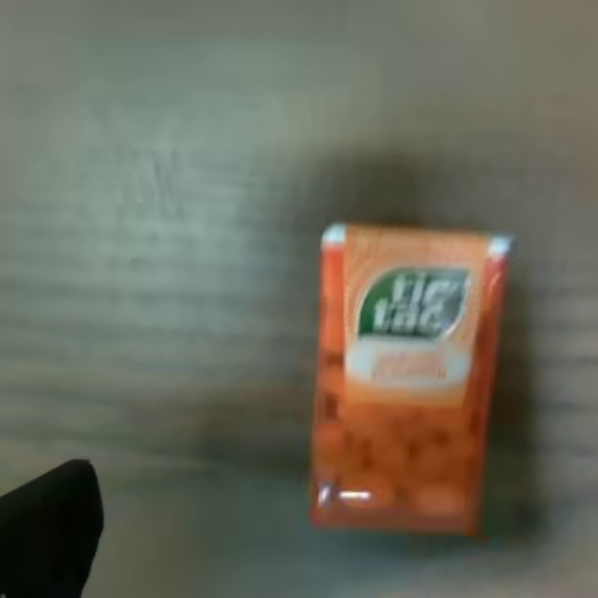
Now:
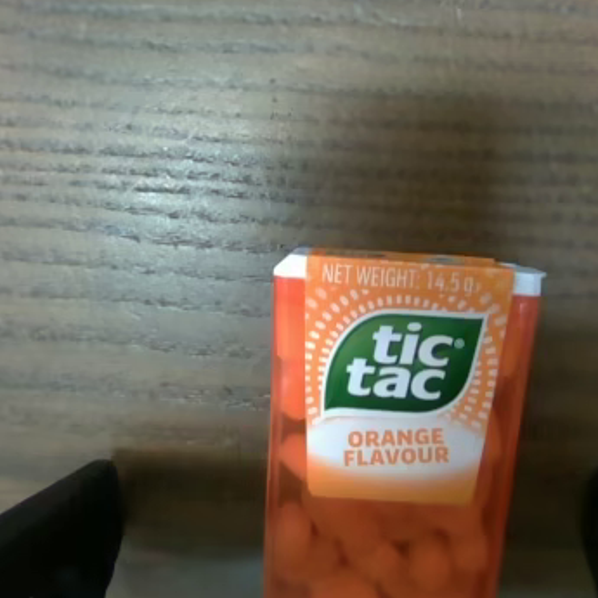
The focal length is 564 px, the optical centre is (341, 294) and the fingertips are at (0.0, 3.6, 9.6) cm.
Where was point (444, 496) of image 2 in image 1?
[443, 401]
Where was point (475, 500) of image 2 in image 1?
[465, 404]
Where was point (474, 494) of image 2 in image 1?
[464, 400]
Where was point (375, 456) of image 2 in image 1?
[394, 372]
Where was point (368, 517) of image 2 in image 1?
[389, 416]
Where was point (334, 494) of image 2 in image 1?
[365, 400]
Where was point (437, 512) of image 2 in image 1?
[439, 412]
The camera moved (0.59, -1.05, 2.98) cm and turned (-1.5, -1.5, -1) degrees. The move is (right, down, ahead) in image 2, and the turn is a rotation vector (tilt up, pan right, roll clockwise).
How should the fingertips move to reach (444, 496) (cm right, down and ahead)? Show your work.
In image 1: (443, 401)
Lens distortion: small
Without the rotation = (443, 401) rotated by (1.5, 1.5, 1) degrees = (456, 388)
Disparity in y = 388 - 496 = -108 px
Pixels from centre = 388 - 294 = 94 px
Depth = (focal length × move down - pixels from centre × move ahead) / disparity = (564 × (-1.05) - 94 × 2.98) / (-108) = (-592.2 - 280.12) / (-108) = -872.32 / (-108) = 8.1 cm
Right of the camera = (x - centre x) × depth / focal length = (444 - 341) × 8.1 / 564 = 1.5 cm
Down from the camera = (y - centre y) × depth / focal length = (496 - 294) × 8.1 / 564 = 2.9 cm
From the fingertips = (right, down, depth) - fingertips = (1.5, 2.9, 8.1) - (0.0, 3.6, 9.6) = (1.5, -0.7, -1.5) cm
Would closing now pinch that exact spot? maybe
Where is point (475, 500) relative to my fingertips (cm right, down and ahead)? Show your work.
In image 1: (465, 404)
Lens distortion: small
Without the rotation = (465, 404) rotated by (1.5, 1.5, 1) degrees = (478, 392)
Disparity in y = 392 - 500 = -108 px
Pixels from centre = 392 - 294 = 98 px
Depth = (focal length × move down - pixels from centre × move ahead) / disparity = (564 × (-1.05) - 98 × 2.98) / (-108) = (-592.2 - 292.04) / (-108) = -884.24 / (-108) = 8.2 cm
Right of the camera = (x - centre x) × depth / focal length = (475 - 341) × 8.2 / 564 = 1.9 cm
Down from the camera = (y - centre y) × depth / focal length = (500 - 294) × 8.2 / 564 = 3.0 cm
From the fingertips = (right, down, depth) - fingertips = (1.9, 3.0, 8.2) - (0.0, 3.6, 9.6) = (1.9, -0.6, -1.4) cm
Would closing now pinch that exact spot? maybe
